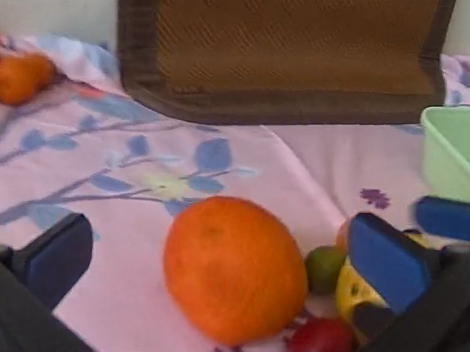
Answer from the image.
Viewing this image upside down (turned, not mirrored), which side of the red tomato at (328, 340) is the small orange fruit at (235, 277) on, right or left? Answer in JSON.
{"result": "right"}
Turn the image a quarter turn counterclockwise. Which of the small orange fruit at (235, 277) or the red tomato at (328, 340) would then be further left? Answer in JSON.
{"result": "the small orange fruit"}
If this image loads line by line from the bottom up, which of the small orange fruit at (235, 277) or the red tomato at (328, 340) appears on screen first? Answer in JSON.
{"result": "the red tomato"}
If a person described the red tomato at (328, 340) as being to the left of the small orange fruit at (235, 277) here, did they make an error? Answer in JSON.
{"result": "yes"}
